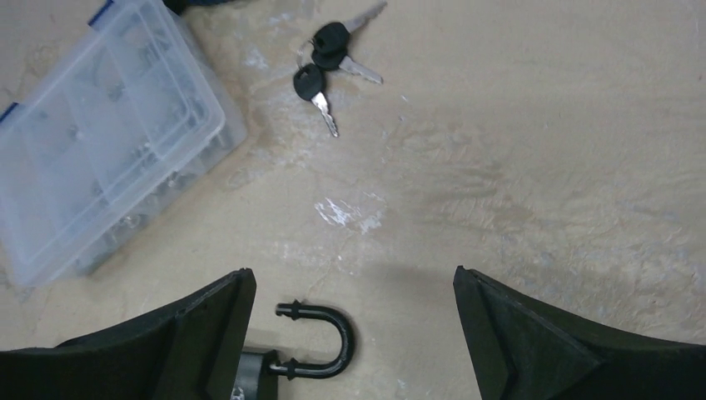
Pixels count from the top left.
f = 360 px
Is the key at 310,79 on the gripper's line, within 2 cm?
no
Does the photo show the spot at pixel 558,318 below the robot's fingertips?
yes
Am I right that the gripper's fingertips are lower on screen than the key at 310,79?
yes
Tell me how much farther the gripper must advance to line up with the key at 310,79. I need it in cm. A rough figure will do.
14 cm
